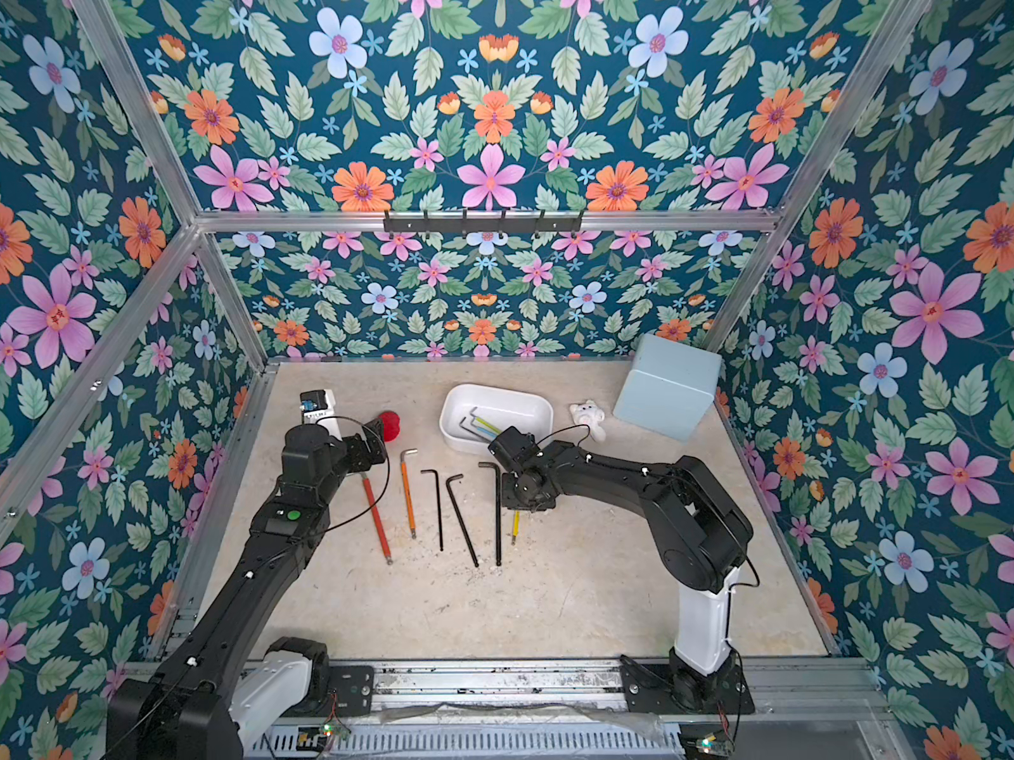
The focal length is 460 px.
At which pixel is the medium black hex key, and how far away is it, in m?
(460, 515), 0.951 m
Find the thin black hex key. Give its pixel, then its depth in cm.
(422, 470), 101.6 cm
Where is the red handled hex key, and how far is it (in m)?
(389, 560), 0.893 m
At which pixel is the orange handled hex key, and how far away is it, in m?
(410, 450), 1.046 m
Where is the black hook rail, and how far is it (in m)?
(463, 225), 0.945 m
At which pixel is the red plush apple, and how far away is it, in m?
(389, 419), 1.092 m
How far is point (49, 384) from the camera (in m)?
0.647
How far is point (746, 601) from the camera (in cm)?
84.7
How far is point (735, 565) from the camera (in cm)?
54.7
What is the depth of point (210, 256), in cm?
99.1
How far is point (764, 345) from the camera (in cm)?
103.0
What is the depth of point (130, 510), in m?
0.812
